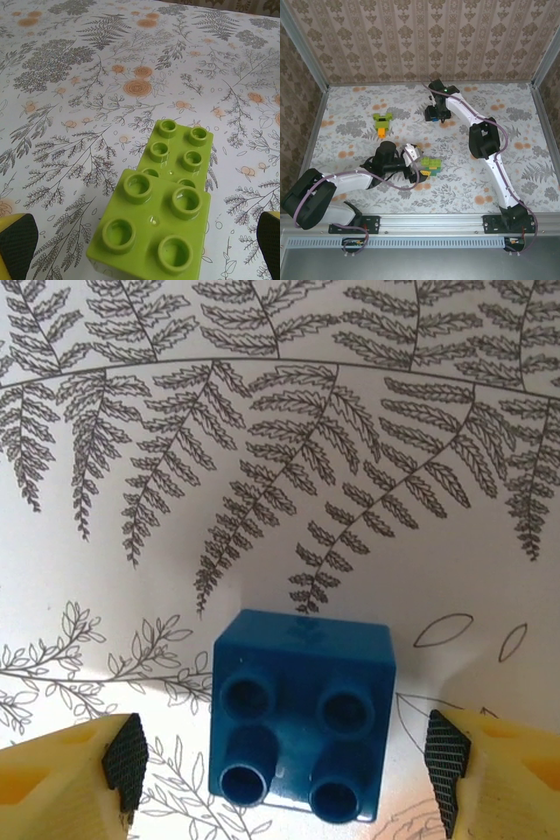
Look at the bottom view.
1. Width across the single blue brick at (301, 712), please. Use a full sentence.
The single blue brick at (301, 712) has a width of 3.1 cm.
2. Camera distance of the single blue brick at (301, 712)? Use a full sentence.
From the viewpoint of this photo, the single blue brick at (301, 712) is 7.8 cm away.
